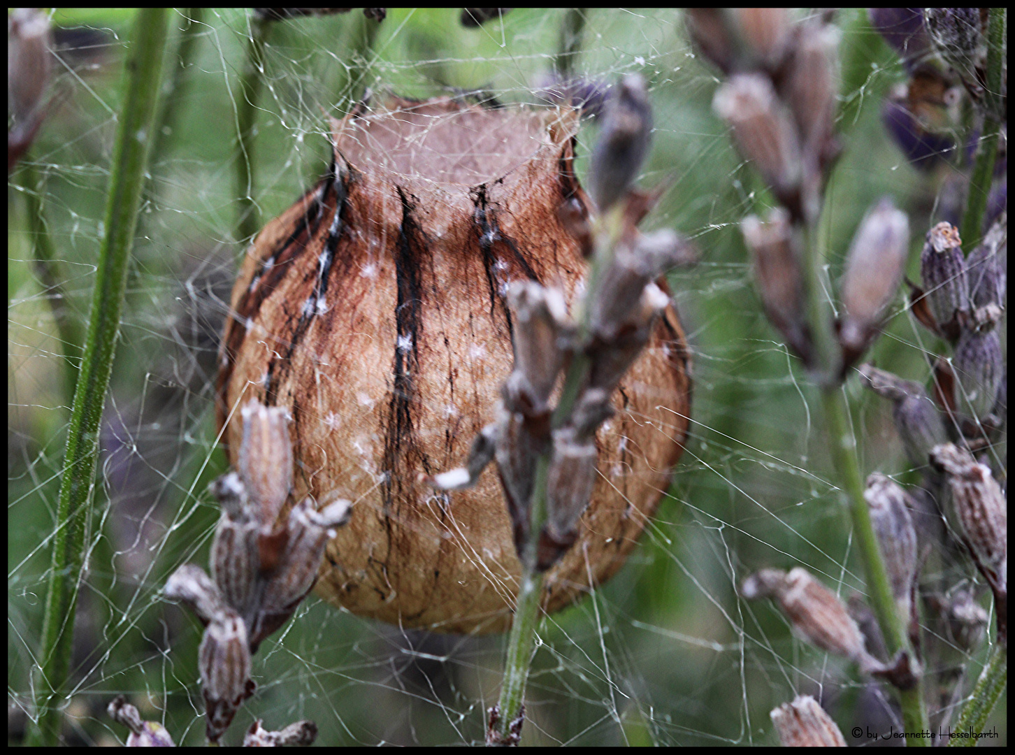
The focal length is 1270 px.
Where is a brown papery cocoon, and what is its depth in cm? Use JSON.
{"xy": [435, 358], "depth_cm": 6.0}
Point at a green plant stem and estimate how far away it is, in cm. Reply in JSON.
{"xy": [98, 363], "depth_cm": 5.6}
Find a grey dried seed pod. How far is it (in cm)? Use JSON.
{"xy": [871, 276], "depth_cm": 4.4}
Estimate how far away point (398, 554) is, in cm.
6.2
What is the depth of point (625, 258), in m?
0.04
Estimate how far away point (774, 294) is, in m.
0.04
